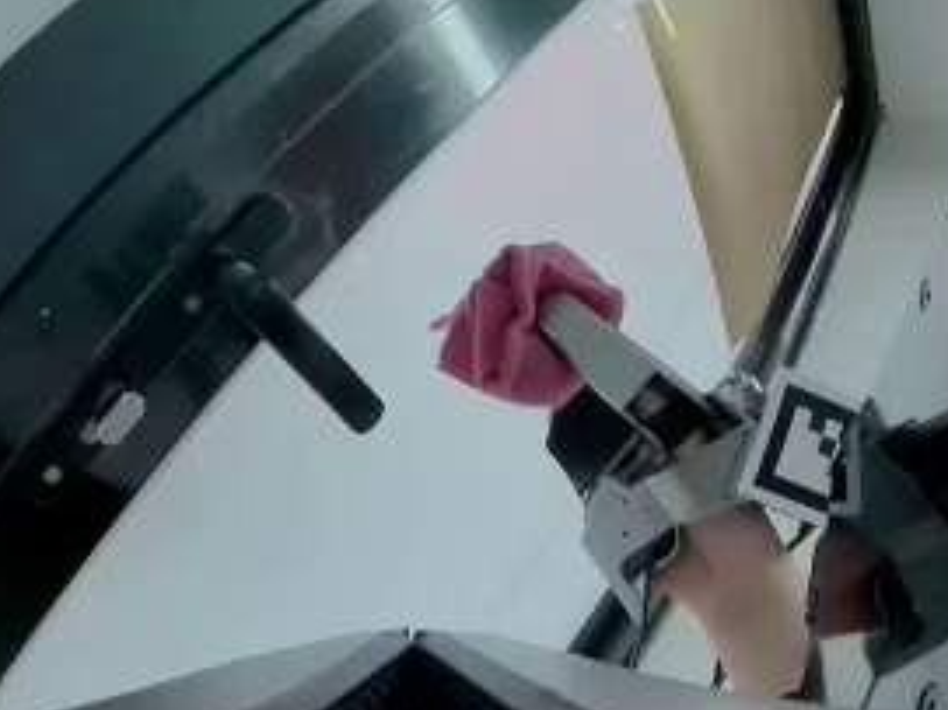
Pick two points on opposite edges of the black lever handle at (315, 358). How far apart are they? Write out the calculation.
True size ≈ 11.1 cm
Edge pixels: (221, 265), (375, 418)
Size in the image = √((375 − 221)² + (418 − 265)²) = 217 px
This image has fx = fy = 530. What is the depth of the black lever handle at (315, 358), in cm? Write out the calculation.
Depth = focal length × true size / size in the image = 530 × 11.1 / 217 = 27.1 cm
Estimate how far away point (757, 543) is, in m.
0.240
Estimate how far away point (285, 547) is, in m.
0.398
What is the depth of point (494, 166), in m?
0.447
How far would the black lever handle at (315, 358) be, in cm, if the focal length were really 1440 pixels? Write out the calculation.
Depth = focal length × true size / size in the image = 1440 × 11.1 / 217 = 73.7 cm
